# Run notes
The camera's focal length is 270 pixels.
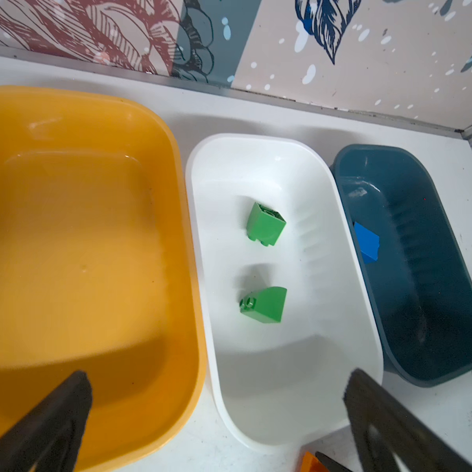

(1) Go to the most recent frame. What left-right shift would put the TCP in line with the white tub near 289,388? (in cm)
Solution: Right by 7.5 cm
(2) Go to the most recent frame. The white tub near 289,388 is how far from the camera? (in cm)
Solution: 26.4 cm
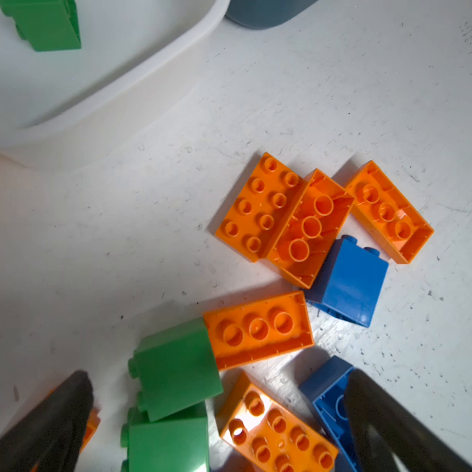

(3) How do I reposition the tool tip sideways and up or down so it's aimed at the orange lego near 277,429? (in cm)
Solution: Right by 3.4 cm and down by 6.9 cm
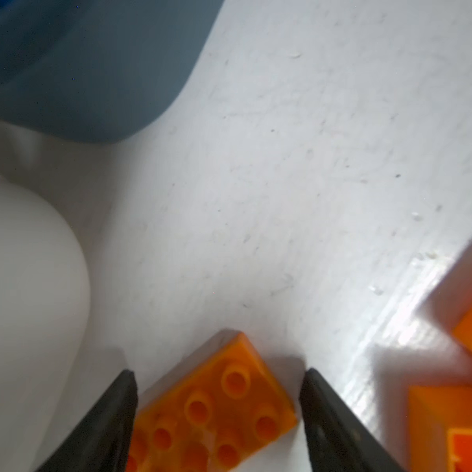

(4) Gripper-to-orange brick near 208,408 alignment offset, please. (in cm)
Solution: Left by 0.2 cm and down by 0.4 cm
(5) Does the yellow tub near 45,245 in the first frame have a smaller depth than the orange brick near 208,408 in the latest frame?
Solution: Nope
